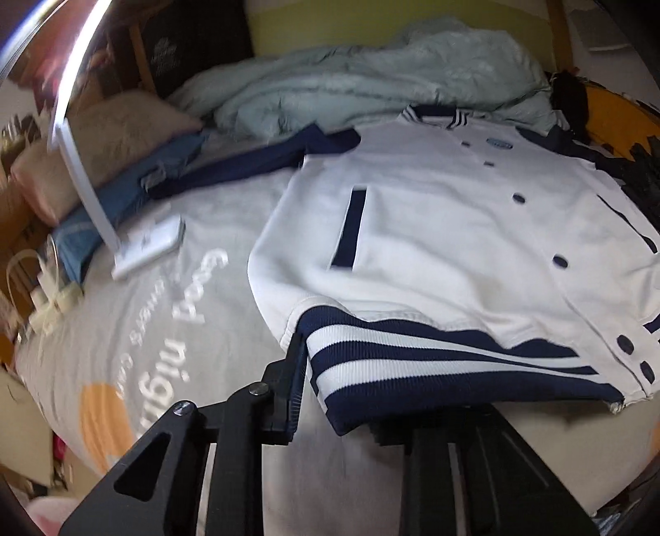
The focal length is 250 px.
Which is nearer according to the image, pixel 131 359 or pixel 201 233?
pixel 131 359

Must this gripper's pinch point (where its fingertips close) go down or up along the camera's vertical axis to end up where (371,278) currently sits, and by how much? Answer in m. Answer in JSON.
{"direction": "up", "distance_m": 0.032}

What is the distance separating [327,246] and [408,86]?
0.593 metres

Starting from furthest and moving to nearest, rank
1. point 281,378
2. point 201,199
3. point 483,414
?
point 201,199
point 281,378
point 483,414

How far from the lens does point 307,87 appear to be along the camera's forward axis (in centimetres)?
54.6

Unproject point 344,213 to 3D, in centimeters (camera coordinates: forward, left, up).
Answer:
(27.3, -1.7, 6.8)

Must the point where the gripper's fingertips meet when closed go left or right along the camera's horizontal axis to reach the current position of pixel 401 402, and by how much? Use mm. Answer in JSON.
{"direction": "right", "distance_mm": 22}

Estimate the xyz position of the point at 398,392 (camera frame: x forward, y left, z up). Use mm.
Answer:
(69, -21, -36)

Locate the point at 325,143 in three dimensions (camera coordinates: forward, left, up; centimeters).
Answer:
(47.0, 0.7, 27.0)

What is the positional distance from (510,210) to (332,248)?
8.22 inches

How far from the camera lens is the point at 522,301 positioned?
146mm

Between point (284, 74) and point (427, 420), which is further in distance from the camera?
point (284, 74)

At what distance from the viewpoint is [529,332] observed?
0.409 ft

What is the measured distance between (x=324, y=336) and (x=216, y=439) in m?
0.059

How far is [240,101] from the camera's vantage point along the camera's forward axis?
1.980 ft

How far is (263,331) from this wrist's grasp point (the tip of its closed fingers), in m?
0.068

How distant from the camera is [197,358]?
0.169m

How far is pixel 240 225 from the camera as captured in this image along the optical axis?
0.980 ft

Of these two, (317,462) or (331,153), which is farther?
(331,153)

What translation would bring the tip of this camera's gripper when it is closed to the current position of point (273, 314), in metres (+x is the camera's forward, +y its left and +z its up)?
(0.022, 0.034, 0.010)

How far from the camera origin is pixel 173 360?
16.9 centimetres

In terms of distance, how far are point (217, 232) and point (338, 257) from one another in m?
0.177

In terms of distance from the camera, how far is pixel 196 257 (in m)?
0.271

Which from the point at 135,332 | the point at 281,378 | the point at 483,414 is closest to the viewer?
the point at 483,414

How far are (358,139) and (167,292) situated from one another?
48.2cm

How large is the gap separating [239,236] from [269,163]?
0.666 feet

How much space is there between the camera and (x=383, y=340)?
0.097m
